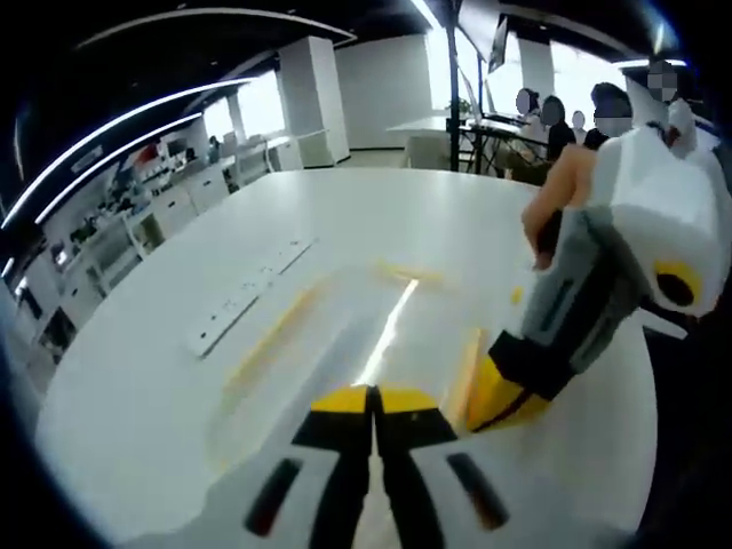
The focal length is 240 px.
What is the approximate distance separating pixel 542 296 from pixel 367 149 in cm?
517.3

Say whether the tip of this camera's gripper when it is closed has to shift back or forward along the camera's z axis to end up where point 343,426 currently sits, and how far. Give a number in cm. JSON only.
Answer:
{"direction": "back", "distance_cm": 5.0}

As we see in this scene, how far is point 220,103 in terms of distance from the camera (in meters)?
3.942

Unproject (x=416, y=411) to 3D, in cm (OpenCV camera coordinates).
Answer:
(1.8, 5.4, 8.2)

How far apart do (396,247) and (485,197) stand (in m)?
0.300

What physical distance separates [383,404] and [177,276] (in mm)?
541

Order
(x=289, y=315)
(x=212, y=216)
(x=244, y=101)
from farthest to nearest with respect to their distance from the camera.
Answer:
(x=244, y=101) > (x=212, y=216) > (x=289, y=315)

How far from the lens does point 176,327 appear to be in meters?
0.289

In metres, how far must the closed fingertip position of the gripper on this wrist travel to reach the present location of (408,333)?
0.135

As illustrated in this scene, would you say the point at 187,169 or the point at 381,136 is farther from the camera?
the point at 381,136

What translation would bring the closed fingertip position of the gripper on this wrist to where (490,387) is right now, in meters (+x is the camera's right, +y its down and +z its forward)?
(0.063, 0.007, -0.022)

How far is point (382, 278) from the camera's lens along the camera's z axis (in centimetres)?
32.6

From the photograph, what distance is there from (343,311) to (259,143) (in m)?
2.567

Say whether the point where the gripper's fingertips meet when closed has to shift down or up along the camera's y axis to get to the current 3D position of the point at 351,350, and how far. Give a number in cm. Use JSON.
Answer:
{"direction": "down", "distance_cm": 3.0}

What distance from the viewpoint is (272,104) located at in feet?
12.599

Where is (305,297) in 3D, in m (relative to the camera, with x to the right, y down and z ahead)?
(-0.086, 0.032, 0.313)

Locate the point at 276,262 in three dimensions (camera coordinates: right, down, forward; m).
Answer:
(-0.160, -0.019, 0.389)

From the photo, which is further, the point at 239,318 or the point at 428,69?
the point at 428,69

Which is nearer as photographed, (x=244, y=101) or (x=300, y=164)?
(x=300, y=164)

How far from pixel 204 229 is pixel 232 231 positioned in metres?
0.169

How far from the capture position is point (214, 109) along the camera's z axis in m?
4.063

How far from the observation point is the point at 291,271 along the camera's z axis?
1.196ft

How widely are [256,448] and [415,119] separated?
15.908 feet

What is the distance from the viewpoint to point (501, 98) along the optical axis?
3.025 metres

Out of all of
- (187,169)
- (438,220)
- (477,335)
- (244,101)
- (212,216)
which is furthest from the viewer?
(244,101)

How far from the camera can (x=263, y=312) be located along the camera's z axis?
299mm

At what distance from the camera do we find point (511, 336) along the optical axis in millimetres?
99
